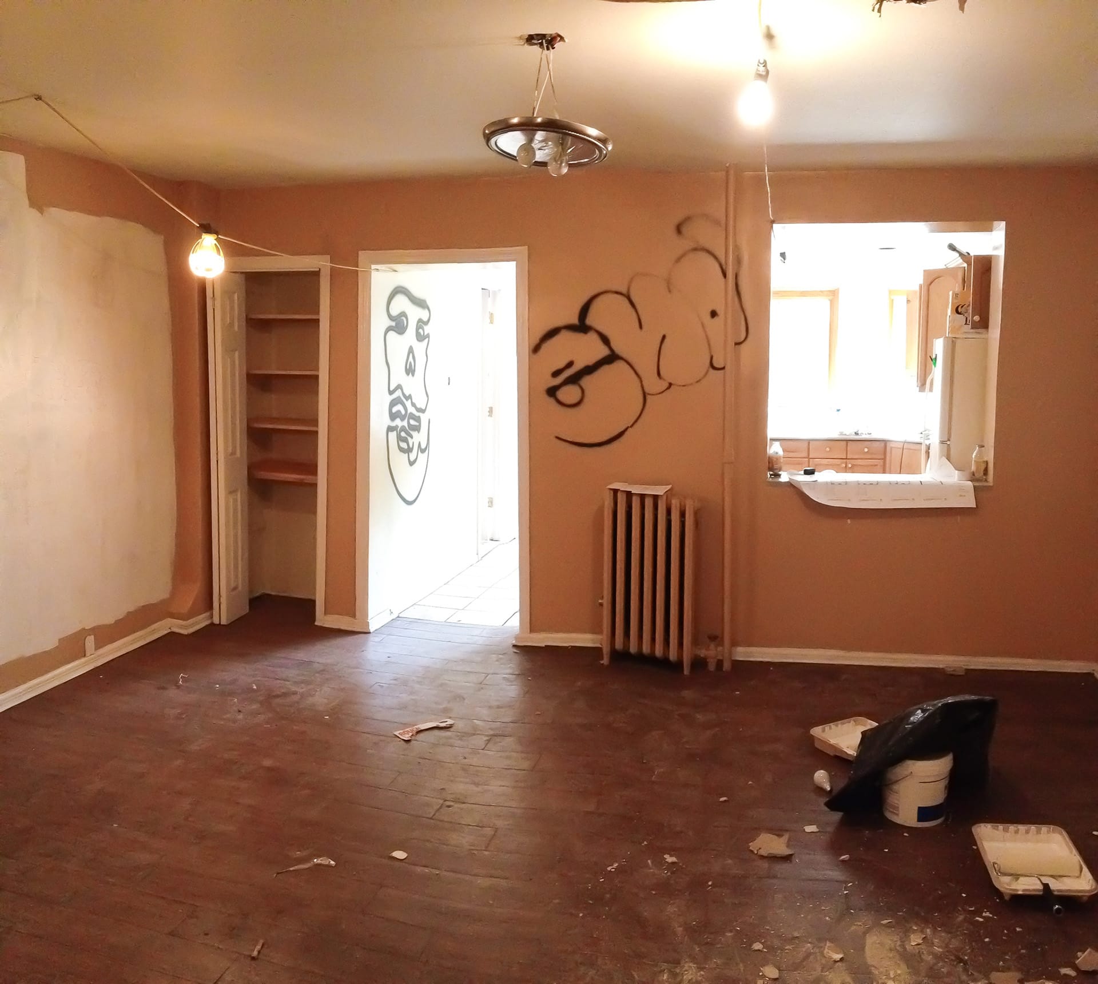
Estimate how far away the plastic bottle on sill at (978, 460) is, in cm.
411.3
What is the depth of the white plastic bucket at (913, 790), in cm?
266.2
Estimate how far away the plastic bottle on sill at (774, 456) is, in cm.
426.2
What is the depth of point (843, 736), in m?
3.232
